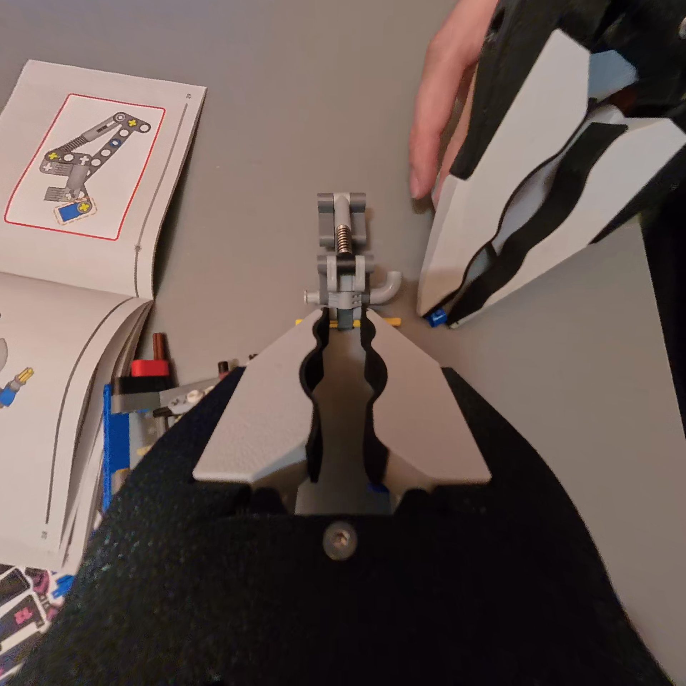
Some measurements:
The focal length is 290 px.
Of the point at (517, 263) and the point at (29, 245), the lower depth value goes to the point at (517, 263).
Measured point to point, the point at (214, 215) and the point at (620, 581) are 0.285 metres apart.
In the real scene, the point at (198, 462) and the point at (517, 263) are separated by 0.140 metres, point to point.
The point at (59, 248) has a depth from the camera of 0.148 metres.
